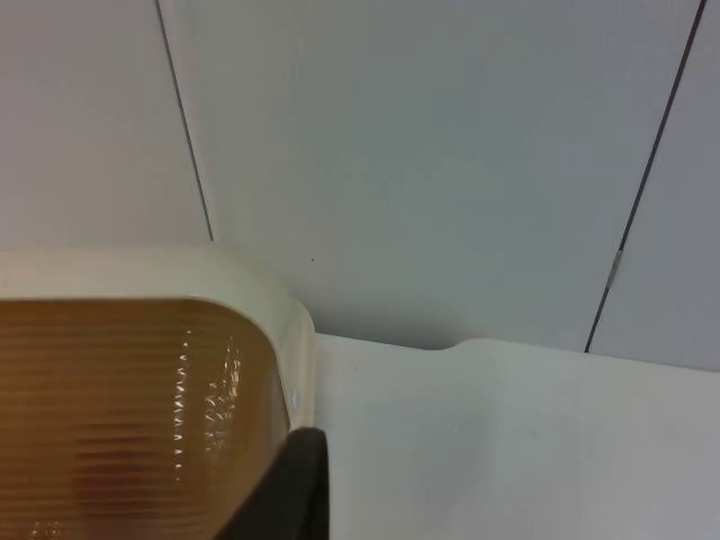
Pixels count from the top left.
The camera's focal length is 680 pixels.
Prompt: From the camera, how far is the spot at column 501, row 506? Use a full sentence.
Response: The camera is 60.4 centimeters from the spot at column 501, row 506.

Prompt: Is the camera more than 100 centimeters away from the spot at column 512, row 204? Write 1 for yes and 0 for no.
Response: 0

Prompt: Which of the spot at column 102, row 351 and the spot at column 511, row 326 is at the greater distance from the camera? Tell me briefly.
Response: That's the spot at column 511, row 326.

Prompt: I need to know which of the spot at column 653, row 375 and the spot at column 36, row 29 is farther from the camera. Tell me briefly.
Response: My answer is the spot at column 653, row 375.

